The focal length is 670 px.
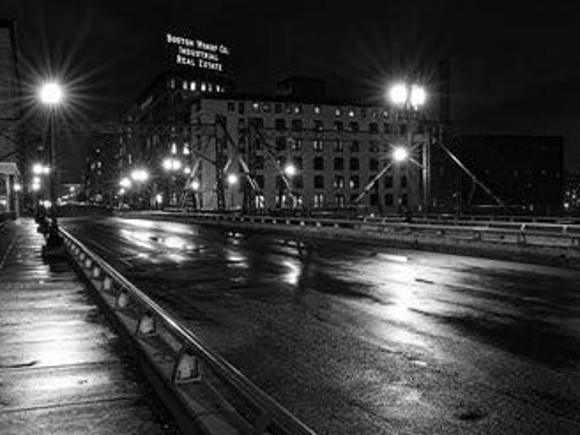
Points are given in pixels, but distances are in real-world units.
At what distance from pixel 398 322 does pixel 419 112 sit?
28.4m

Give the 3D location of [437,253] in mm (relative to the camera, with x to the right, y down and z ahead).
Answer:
(5988, 1477, 26783)

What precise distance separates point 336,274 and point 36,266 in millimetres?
9649

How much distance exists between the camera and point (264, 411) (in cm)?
397

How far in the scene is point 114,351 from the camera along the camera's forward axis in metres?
8.75

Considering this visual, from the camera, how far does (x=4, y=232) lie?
48.1m

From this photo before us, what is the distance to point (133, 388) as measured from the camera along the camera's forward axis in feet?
23.0

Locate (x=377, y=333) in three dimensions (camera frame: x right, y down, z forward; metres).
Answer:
(1.32, 1.75, 9.95)

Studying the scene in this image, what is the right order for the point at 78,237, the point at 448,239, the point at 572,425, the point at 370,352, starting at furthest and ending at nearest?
1. the point at 78,237
2. the point at 448,239
3. the point at 370,352
4. the point at 572,425

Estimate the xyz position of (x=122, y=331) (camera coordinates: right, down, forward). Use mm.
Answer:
(-2279, 1566, 9245)

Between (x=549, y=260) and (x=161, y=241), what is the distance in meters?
21.2

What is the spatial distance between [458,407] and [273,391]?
6.23 ft

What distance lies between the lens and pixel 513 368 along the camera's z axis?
25.1 ft

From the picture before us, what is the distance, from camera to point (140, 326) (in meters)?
8.45

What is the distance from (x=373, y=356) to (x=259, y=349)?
159 cm

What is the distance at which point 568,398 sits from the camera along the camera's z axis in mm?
6370

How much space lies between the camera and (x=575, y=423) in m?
5.62

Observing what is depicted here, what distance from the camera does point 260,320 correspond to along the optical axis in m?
11.2

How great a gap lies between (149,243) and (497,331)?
2669cm

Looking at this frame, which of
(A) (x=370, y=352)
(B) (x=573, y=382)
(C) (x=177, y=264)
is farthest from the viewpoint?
(C) (x=177, y=264)

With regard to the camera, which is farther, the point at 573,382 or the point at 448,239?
the point at 448,239

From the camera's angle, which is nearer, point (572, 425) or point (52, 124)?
point (572, 425)

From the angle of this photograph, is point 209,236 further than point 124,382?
Yes
